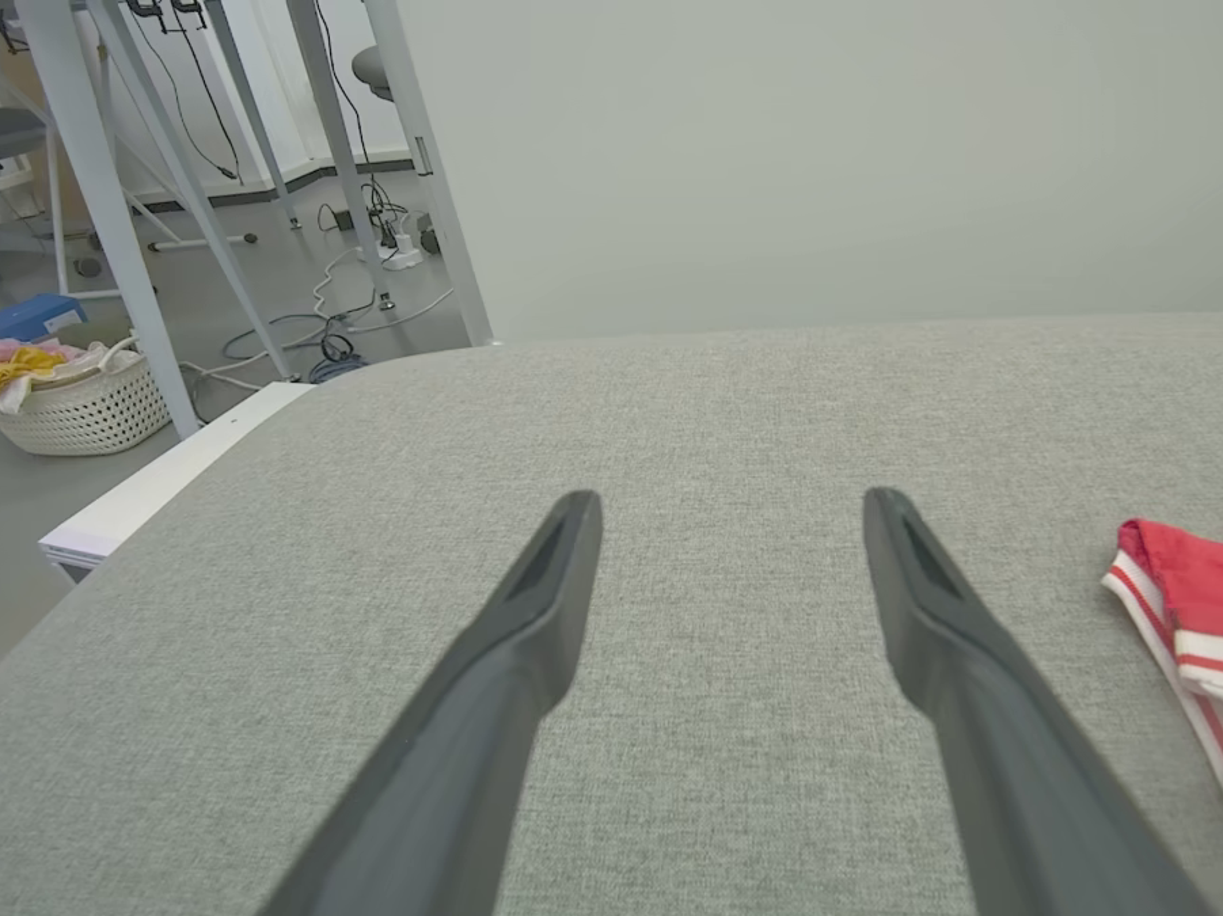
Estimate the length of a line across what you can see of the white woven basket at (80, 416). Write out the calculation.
Real size: about 13.4 cm
Opposite edges: (63, 380), (98, 453)
Size in pixels = sqrt((98 - 63)^2 + (453 - 380)^2) = 81 px
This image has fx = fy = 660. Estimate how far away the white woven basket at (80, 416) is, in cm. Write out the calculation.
Distance = focal length * real size / size in pixels = 660 * 13.4 / 81 = 109.2 cm
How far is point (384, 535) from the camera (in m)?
0.295
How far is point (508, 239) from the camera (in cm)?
67.8
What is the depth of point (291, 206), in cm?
230.3
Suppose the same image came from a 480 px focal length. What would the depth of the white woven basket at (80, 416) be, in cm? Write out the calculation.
Distance = focal length * real size / size in pixels = 480 * 13.4 / 81 = 79.4 cm
